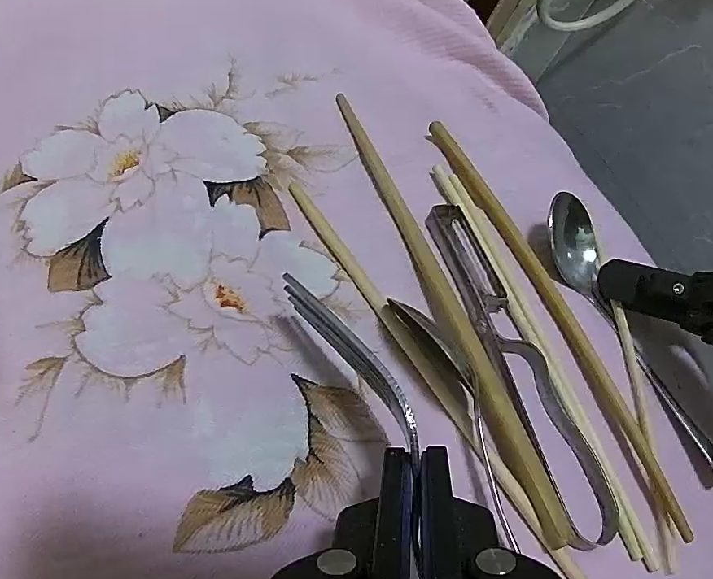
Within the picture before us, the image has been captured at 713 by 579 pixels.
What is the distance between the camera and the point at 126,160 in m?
0.173

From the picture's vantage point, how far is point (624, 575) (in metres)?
0.136

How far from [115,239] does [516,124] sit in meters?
0.257

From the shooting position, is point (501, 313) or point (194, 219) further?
point (501, 313)

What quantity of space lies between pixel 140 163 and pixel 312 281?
8.2 centimetres

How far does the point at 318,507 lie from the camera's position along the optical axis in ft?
0.400

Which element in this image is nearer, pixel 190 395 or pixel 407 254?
pixel 190 395

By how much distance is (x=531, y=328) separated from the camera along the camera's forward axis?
0.192 meters

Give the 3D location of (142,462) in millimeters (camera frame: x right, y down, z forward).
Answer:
(-55, 42, 113)

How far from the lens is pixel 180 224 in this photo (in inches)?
6.45

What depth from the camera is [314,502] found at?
12.2 cm

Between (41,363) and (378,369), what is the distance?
0.097 metres

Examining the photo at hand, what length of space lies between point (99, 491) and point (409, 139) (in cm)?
21.5

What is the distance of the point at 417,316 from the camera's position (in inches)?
6.87

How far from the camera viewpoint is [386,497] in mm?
97

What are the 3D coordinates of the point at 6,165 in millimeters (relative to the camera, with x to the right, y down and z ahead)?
(-135, -50, 153)

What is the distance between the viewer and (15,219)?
5.57 inches

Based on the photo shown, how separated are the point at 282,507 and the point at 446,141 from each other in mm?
205

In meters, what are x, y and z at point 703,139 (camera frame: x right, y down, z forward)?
(0.544, -0.258, 0.634)

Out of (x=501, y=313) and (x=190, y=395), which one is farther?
(x=501, y=313)

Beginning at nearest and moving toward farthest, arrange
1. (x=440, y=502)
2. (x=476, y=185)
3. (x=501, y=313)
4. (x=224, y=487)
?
(x=440, y=502) < (x=224, y=487) < (x=501, y=313) < (x=476, y=185)

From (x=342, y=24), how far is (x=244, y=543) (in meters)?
0.317

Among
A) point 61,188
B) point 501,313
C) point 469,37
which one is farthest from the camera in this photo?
point 469,37
